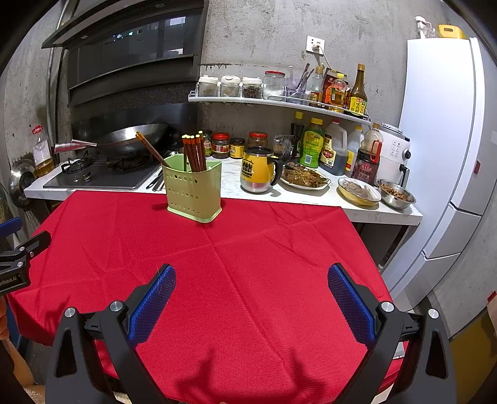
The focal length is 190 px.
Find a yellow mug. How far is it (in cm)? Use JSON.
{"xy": [257, 176], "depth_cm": 55.6}
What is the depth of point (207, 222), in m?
0.453
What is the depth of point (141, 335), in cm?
6.0
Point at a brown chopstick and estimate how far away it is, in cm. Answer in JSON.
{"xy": [140, 136], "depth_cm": 33.1}
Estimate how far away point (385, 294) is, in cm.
29.6
